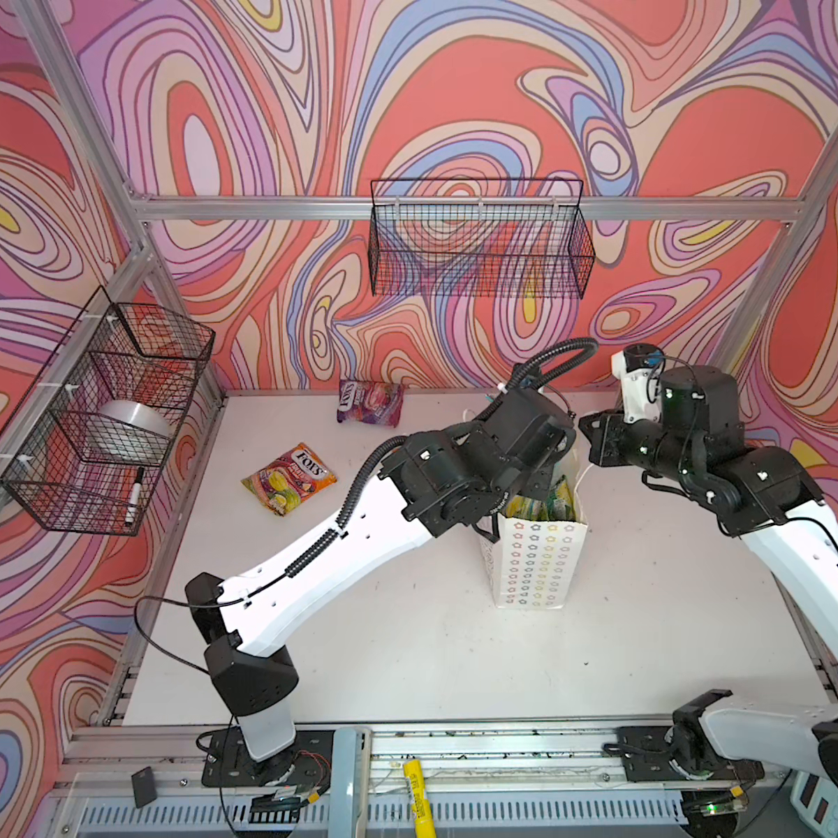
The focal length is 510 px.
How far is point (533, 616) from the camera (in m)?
0.890
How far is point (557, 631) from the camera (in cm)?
87.4
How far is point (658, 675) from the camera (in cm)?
83.6
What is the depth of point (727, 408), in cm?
49.7
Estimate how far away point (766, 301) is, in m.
1.062
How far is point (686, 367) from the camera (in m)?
0.543
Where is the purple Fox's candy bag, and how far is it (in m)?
(385, 406), 1.175 m
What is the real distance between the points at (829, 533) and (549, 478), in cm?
25.3
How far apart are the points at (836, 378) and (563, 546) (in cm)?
57.2
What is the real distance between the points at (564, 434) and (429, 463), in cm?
13.0
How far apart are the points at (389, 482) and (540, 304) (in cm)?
80.0
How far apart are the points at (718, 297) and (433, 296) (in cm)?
61.2
